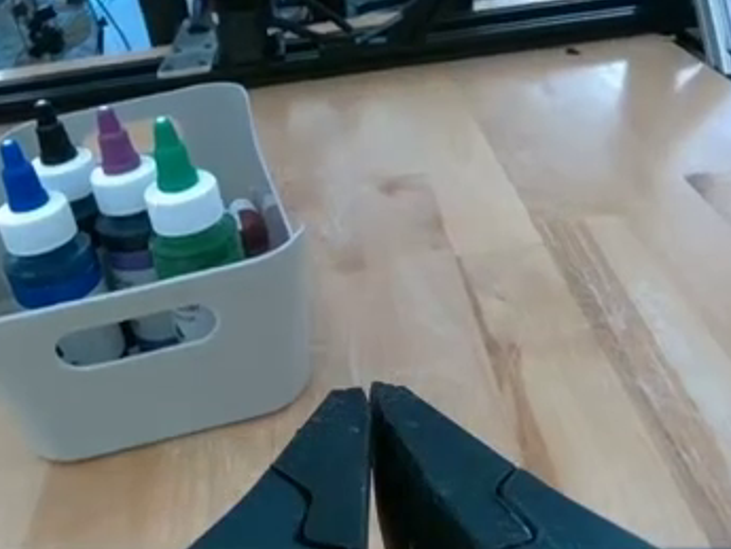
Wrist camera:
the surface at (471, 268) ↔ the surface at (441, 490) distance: 0.292 m.
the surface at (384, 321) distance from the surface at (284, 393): 0.071 m.
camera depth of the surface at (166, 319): 0.275 m.
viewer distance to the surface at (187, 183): 0.239 m.
